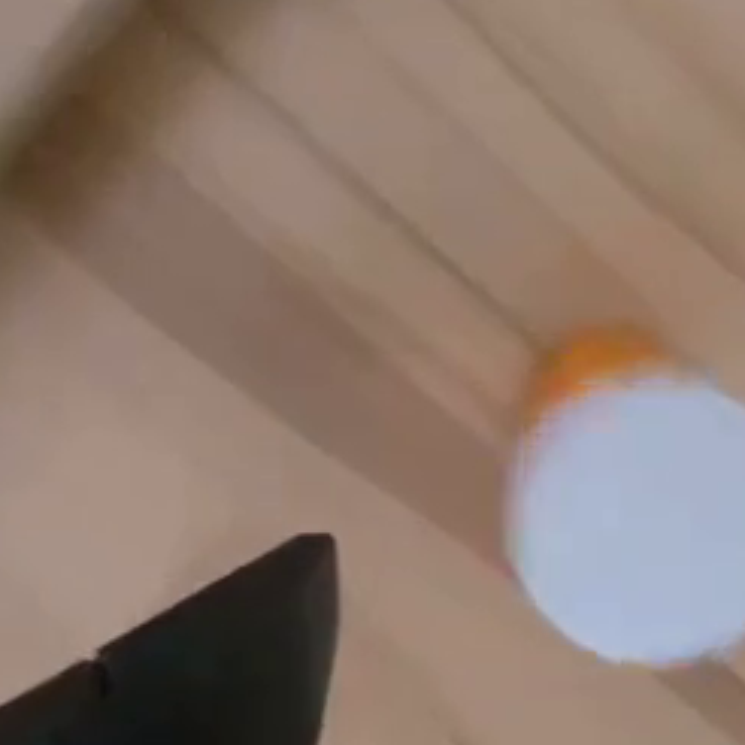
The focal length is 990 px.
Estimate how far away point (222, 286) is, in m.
0.204
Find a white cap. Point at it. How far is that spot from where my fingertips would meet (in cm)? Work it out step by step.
Where the fingertips would meet: at (613, 570), depth ≈ 10.9 cm
White cap: at (655, 476), depth ≈ 14.9 cm
Ahead = object depth - fingertip depth = 14.9 - 10.9 = 4.0 cm
Right of the fingertips ≈ 1.0 cm
Down from the fingertips ≈ -0.7 cm
Straight-line distance = √(ahead² + right² + down²) = √(4.0² + 1.0² + (-0.7)²) = 4.2 cm
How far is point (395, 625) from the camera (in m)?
0.226
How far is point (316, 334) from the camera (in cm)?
20.8
